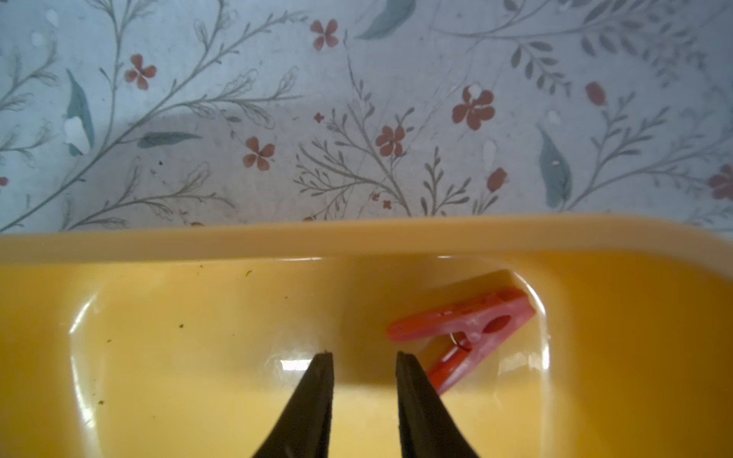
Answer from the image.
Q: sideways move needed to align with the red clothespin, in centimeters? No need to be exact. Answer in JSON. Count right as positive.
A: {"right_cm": 5}
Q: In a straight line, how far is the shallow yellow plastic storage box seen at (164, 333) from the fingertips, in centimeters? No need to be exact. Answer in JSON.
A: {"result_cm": 10}
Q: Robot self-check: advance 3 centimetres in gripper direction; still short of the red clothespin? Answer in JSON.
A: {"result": false}
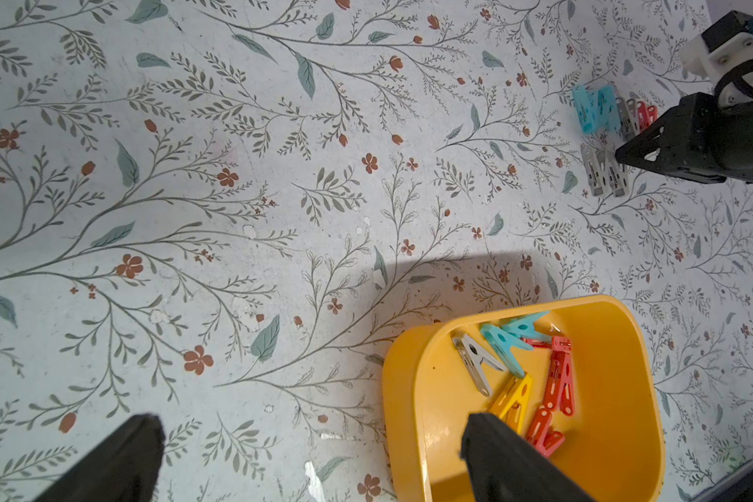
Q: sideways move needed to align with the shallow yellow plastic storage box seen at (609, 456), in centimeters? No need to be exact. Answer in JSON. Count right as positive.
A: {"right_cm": 26}
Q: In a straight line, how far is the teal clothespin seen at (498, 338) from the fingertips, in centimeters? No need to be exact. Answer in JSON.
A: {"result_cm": 28}
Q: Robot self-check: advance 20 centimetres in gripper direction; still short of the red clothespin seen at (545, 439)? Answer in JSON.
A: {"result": false}
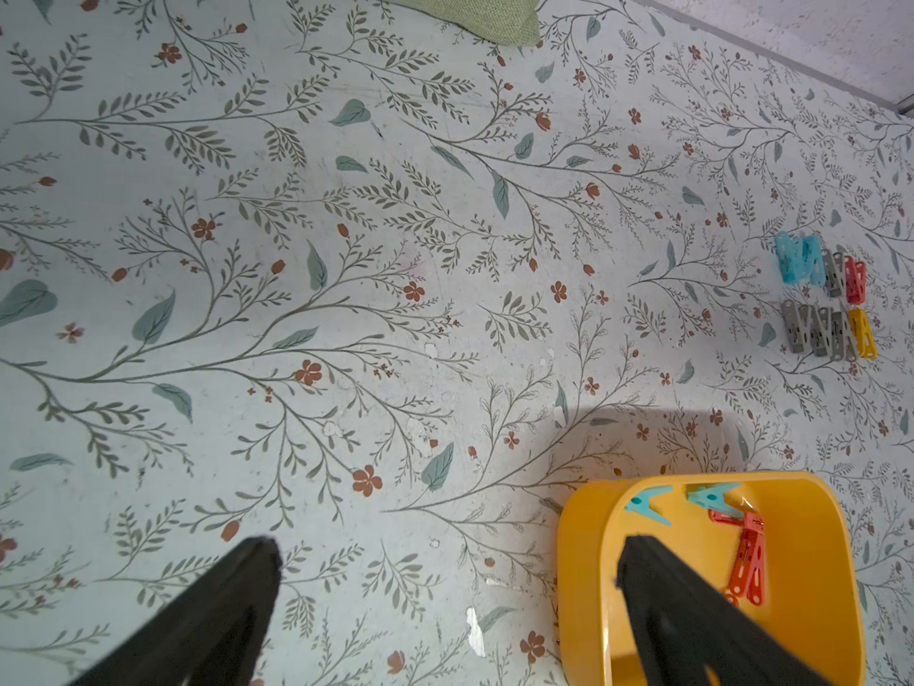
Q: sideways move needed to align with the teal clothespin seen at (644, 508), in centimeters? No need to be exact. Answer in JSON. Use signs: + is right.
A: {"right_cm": 15}
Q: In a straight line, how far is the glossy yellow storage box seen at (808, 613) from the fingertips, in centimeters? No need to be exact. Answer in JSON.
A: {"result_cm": 42}
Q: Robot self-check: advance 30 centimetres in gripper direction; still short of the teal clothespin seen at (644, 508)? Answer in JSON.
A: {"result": false}
